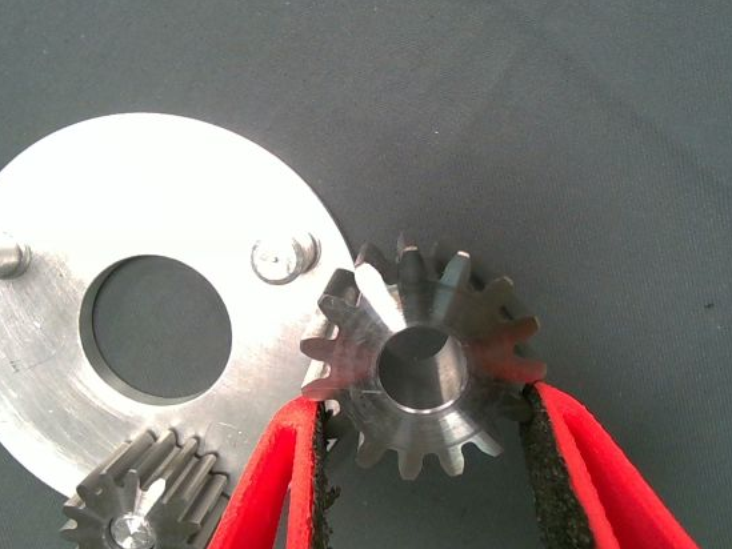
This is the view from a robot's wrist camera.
Pixel x=59, y=19 is at a depth of 16.1 centimeters.
Judging by eye, pixel x=651, y=471 is 17.3 centimeters from the camera.
The estimated distance from pixel x=187, y=435 to pixel x=218, y=65 is 11.9 centimeters.
From where the picture was taken, pixel x=651, y=161 is about 15.8 centimeters away.
The depth of pixel x=218, y=65 is 16.0 centimeters.
Judging by eye, pixel x=326, y=269 is 16.0 centimeters from the camera.
